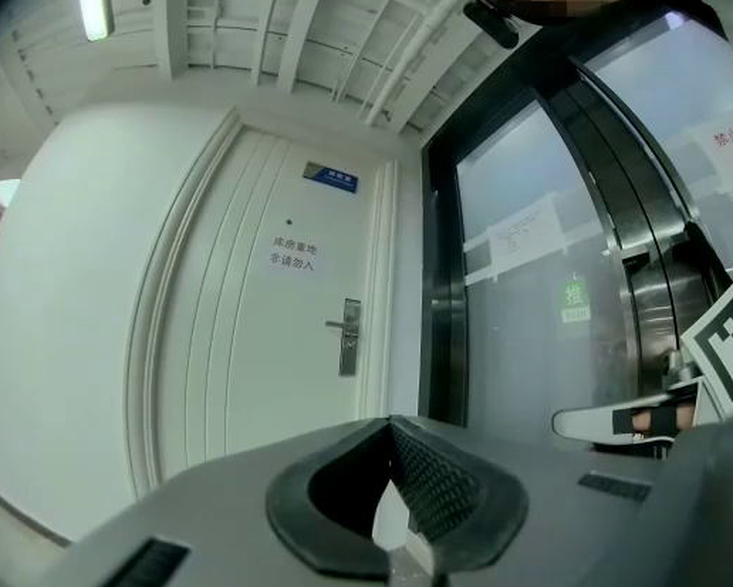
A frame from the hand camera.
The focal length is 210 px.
The camera is separated from the point at (436, 259) by 1079 mm.
The camera is separated from the point at (367, 317) by 937 mm.
Measured from the camera, the point at (459, 265) is 1028 mm away.
The point at (466, 437) sits 73 mm from the camera.
The distance from the camera to the point at (362, 245) is 1051 mm.
The point at (313, 130) is at a depth of 1098 mm.
The point at (401, 246) appears at a camera distance of 1098 mm.
The real-world distance between the point at (466, 437) and the point at (313, 130) is approximately 1487 mm.
